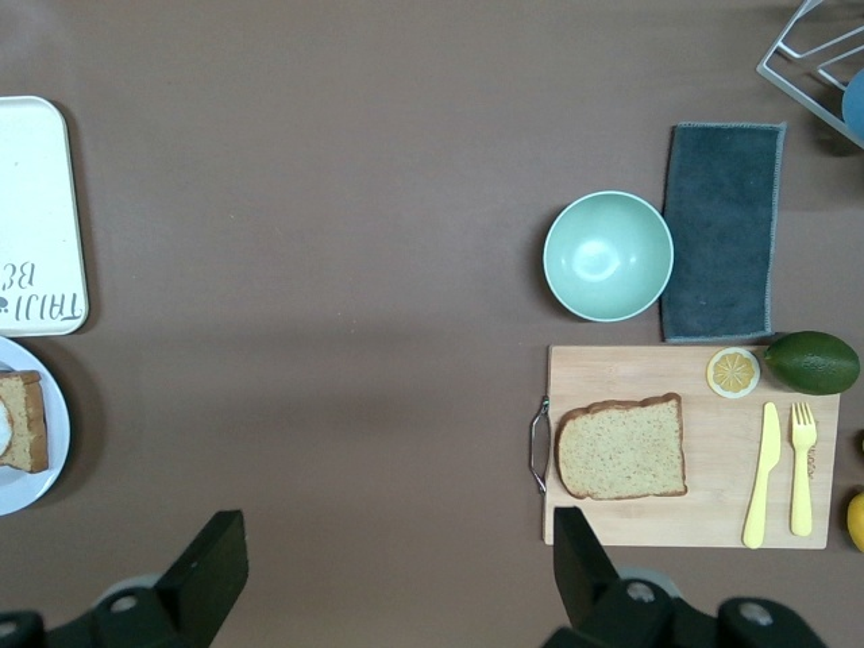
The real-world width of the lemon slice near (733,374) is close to 2 inches.
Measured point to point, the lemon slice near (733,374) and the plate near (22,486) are 32 inches apart.
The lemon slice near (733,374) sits 23 inches from the camera.
